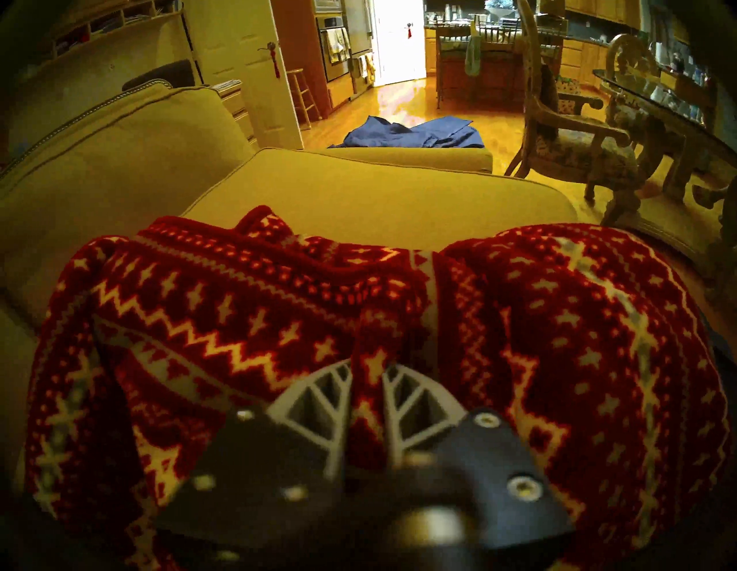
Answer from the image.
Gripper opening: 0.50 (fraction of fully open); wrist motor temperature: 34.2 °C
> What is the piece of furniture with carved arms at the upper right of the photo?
It is a wooden armchair.
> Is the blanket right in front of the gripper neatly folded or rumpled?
It is rumpled.
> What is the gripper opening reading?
The gripper opening reads 0.50 as a fraction of fully open.
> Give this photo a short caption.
Gripper over a patterned blanket
> Which one is farther, camera-wise: the blanket at column 240, row 319 or the spot at column 122, row 175?
The spot at column 122, row 175.
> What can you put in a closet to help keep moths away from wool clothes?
Cedar blocks
